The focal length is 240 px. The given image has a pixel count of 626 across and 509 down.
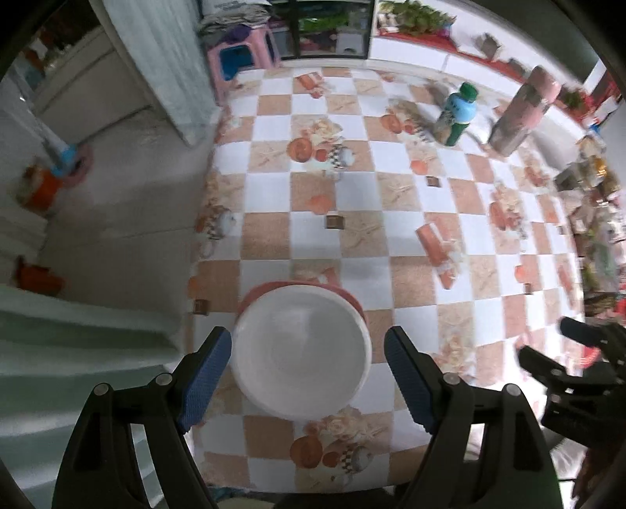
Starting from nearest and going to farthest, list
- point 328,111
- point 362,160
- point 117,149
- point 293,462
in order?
point 293,462, point 362,160, point 328,111, point 117,149

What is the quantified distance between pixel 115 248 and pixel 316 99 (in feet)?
3.676

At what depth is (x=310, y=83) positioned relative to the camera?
37.1 cm

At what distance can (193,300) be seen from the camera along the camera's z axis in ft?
0.914

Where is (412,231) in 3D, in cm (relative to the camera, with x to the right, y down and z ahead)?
(13.9, -4.6, 29.4)

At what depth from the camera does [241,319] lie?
207 millimetres

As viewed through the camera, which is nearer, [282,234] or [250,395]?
[250,395]

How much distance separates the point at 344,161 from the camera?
32.4cm

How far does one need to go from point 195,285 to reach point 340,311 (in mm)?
187

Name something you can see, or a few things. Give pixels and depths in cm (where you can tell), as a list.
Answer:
- pink bowl (354, 301)
- table (391, 204): 30.5 cm
- white bowl (301, 352): 22.5 cm

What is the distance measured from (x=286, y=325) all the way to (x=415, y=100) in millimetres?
476

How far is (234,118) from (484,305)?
492mm

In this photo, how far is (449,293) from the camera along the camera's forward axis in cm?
27.3

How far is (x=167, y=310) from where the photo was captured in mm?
819

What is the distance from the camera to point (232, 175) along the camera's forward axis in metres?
0.316

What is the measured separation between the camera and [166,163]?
3.272ft

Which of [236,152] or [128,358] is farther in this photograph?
[128,358]

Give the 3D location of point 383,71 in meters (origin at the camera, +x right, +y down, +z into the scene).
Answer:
(0.170, -0.434, 0.382)
